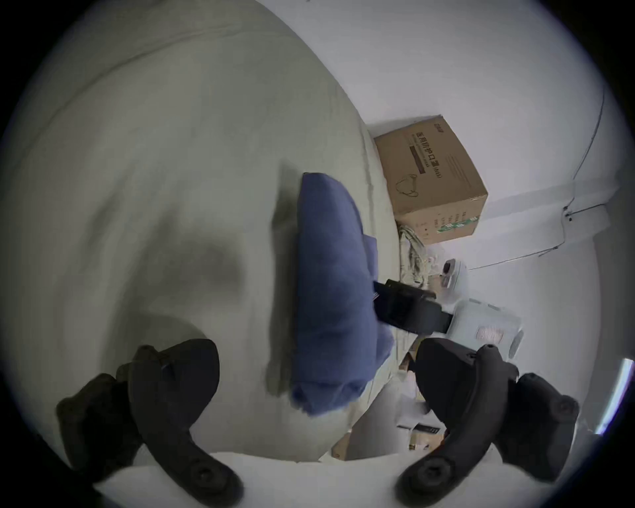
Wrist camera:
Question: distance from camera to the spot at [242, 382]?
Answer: About 10.3 cm from the camera.

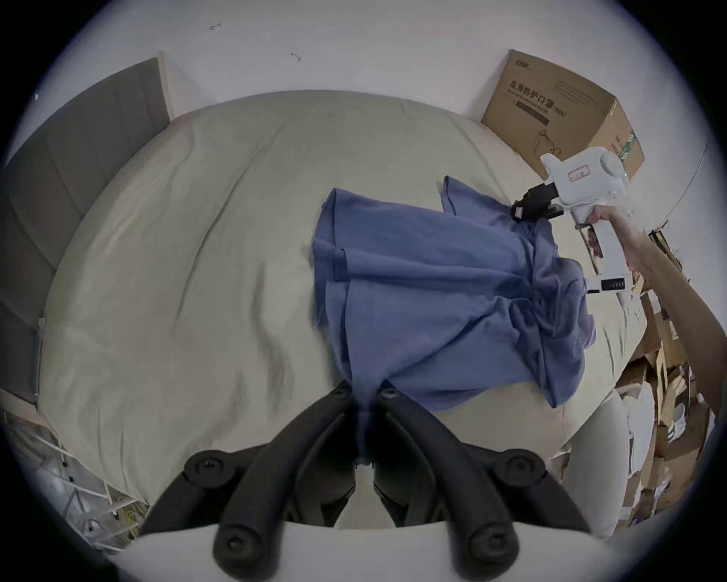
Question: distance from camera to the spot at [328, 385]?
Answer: About 16.1 cm from the camera.

